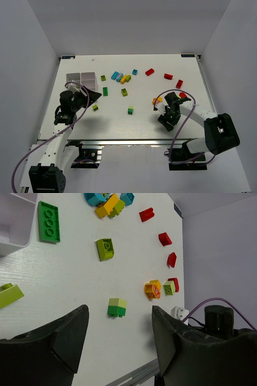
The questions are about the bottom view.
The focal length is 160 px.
To line the gripper up with the green-and-lime brick at (117,307), it needs to move 1.6 cm to the left.
The fingertips would draw even with the green-and-lime brick at (117,307) after a forward move of 12.5 cm.
